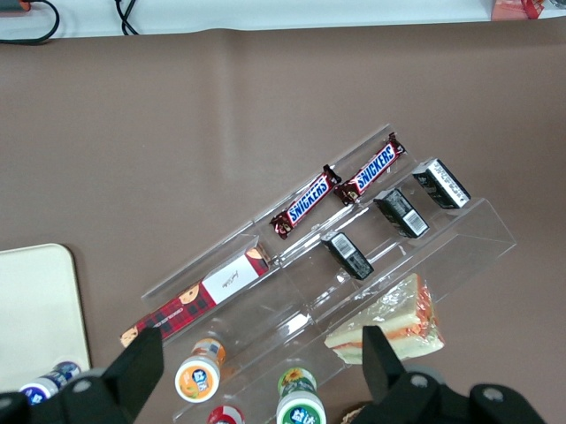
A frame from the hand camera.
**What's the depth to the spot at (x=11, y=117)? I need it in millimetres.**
approximately 593mm

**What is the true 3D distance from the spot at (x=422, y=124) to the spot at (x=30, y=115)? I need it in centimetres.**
approximately 69.3cm

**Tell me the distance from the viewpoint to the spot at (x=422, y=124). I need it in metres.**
approximately 0.605m

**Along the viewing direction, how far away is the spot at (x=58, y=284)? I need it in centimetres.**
approximately 59.0cm

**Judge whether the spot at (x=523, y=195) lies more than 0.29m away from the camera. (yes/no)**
yes

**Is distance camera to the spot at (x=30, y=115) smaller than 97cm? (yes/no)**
yes

